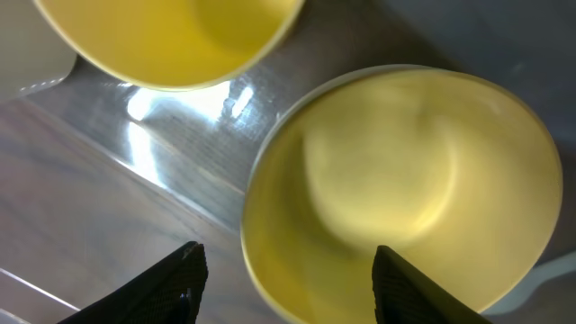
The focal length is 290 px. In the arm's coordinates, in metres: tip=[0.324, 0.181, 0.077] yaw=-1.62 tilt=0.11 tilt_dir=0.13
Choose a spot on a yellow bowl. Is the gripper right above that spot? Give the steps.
Yellow bowl: at (409, 165)
Where the gripper would land: (288, 192)
Gap right in the image ~ 0.063 m
Gap up in the image ~ 0.013 m
Image right, in the arm's axes = (cos(yaw), sin(yaw)) = (cos(-1.62), sin(-1.62)) = (-0.049, -0.999)
Image up, in the arm's axes = (-sin(yaw), cos(yaw)) = (0.999, -0.049)
Move = gap right * image right + gap up * image up = 0.063 * (-0.049, -0.999) + 0.013 * (0.999, -0.049) = (0.010, -0.064) m
New position = tip + move = (0.324, 0.181) + (0.010, -0.064) = (0.334, 0.117) m
Distance to move = sqrt(0.010**2 + (-0.064)**2) = 0.065 m
Lined up (within 0.02 m)? 0.065 >= 0.02, so no
